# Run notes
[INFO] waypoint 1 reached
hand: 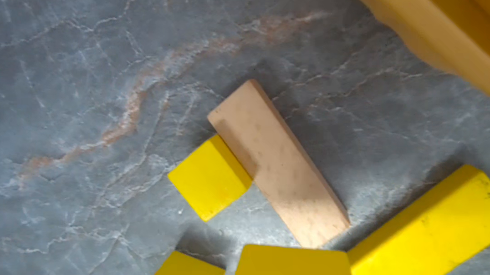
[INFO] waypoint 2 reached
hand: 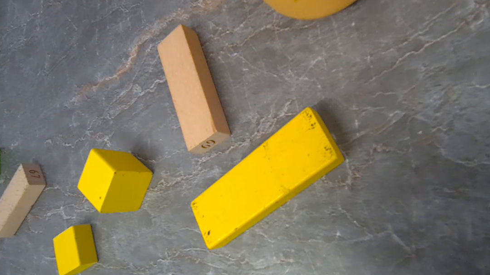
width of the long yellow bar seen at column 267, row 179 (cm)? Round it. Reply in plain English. Somewhere near 3 centimetres.
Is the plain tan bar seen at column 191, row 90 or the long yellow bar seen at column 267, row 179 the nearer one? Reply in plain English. Going with the long yellow bar.
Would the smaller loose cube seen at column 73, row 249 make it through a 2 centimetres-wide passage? no
